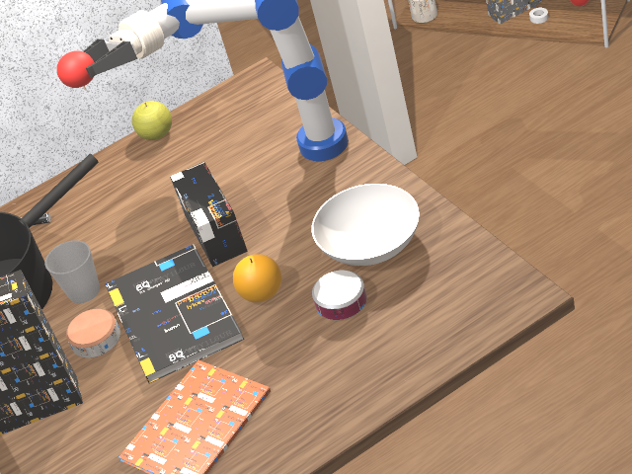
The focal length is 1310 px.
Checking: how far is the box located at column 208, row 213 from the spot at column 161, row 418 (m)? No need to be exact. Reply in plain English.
The distance separating the box located at column 208, row 213 and the spot at column 161, row 418 is roughly 0.4 m.

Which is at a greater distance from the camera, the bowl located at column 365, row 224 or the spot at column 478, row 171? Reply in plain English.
Looking at the bowl located at column 365, row 224 and the spot at column 478, row 171, the one further back is the spot at column 478, row 171.

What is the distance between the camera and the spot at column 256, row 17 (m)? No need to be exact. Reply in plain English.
The camera depth at the spot at column 256, row 17 is 2.2 m.

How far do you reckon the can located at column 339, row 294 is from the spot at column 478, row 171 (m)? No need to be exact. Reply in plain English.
A straight line from the can located at column 339, row 294 to the spot at column 478, row 171 would be 1.6 m long.

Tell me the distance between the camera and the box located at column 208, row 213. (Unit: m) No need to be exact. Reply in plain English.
The box located at column 208, row 213 lies at roughly 2.2 m from the camera.

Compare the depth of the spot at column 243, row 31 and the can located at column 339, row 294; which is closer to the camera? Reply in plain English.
Weighing the spot at column 243, row 31 against the can located at column 339, row 294 for camera distance, the nearer is the can located at column 339, row 294.

